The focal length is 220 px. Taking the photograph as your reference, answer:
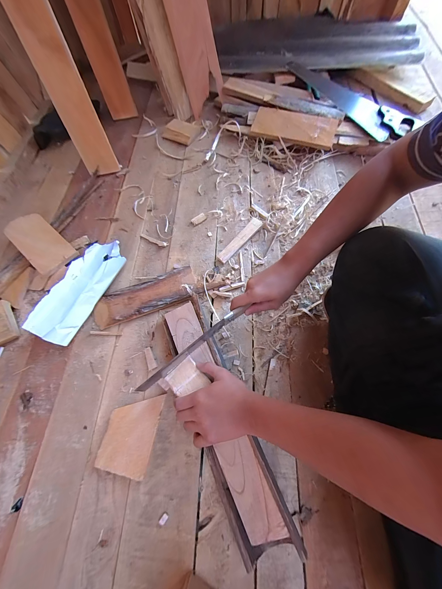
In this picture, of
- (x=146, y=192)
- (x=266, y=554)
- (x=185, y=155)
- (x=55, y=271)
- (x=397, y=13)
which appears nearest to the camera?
(x=266, y=554)

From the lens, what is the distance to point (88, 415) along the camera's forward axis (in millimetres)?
435

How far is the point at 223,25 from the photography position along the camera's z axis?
0.855 m

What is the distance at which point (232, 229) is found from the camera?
0.594m

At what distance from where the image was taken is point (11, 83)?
0.774 m

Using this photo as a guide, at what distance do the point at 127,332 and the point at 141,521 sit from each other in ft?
1.088

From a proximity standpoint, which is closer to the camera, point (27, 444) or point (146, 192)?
point (27, 444)

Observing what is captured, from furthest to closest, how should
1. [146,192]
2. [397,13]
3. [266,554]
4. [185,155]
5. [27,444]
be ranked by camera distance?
[397,13]
[185,155]
[146,192]
[27,444]
[266,554]

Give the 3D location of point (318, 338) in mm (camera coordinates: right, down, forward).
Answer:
(208, 95, 472)

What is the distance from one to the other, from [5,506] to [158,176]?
2.700 feet

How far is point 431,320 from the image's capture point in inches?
11.27

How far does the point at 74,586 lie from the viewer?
1.124 ft

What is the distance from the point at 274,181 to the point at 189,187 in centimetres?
25.6

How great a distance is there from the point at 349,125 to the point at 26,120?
1119 mm

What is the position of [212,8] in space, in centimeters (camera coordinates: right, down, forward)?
(-3.1, -102.4, 79.0)

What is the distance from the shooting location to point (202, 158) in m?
0.702

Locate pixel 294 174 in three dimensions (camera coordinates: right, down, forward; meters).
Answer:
(0.218, -0.355, 0.652)

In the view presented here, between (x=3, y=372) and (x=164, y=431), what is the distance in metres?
0.379

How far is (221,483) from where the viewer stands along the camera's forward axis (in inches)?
13.94

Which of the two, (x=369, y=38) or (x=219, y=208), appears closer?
(x=219, y=208)

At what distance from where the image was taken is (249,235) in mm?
565

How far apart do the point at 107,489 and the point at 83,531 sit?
61mm

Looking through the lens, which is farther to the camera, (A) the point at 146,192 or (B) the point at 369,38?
(B) the point at 369,38
